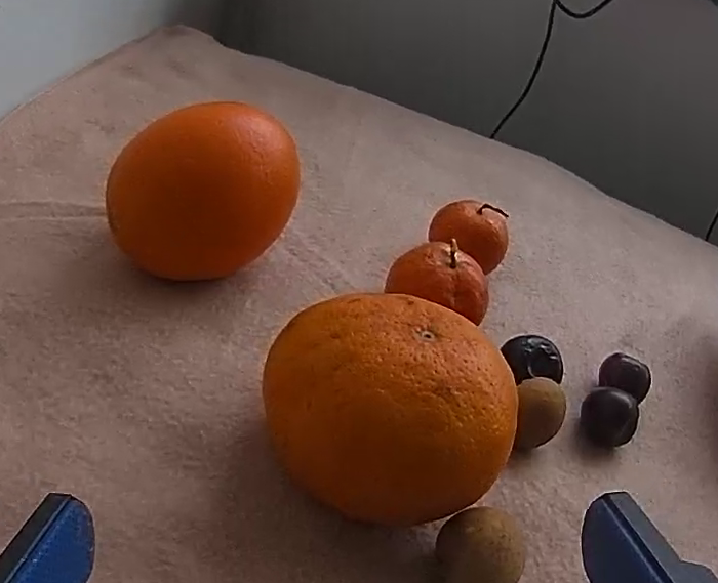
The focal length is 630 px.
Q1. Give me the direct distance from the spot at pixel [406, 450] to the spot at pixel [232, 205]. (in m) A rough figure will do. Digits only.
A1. 0.11

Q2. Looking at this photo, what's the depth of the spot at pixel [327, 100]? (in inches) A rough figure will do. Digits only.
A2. 15

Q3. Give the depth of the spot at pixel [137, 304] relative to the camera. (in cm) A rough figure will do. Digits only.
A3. 22

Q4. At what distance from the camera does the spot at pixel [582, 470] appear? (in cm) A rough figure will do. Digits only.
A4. 22

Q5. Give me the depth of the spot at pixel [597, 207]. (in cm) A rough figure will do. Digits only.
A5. 39

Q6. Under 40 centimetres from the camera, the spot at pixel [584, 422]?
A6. Yes

